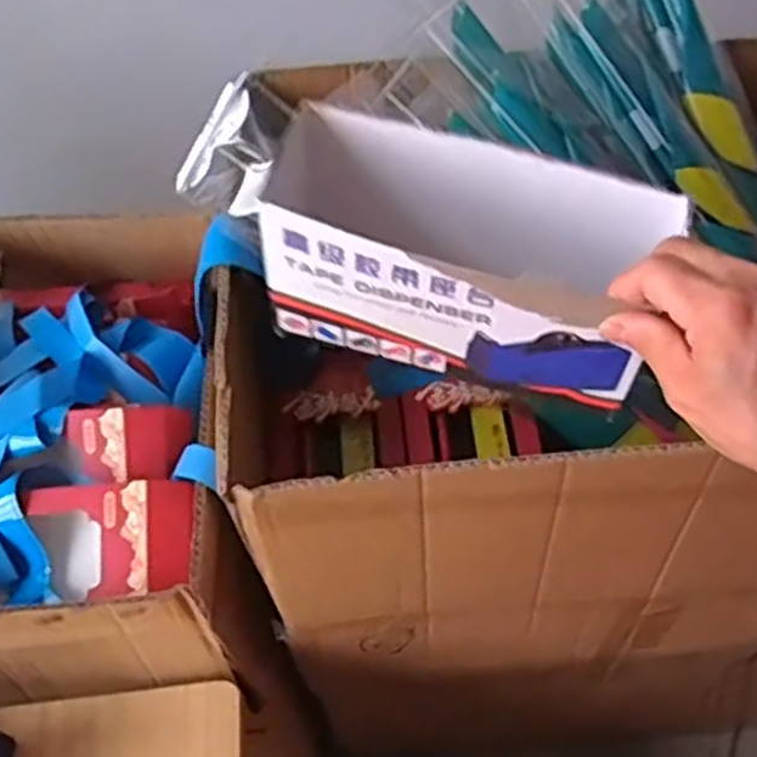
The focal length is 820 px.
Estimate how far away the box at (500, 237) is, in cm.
44.6
